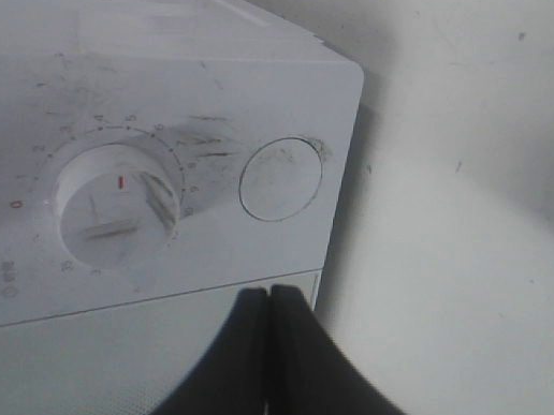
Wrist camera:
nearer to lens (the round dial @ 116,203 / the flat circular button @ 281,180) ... The round dial.
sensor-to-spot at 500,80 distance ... 168 mm.
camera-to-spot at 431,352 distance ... 207 mm.
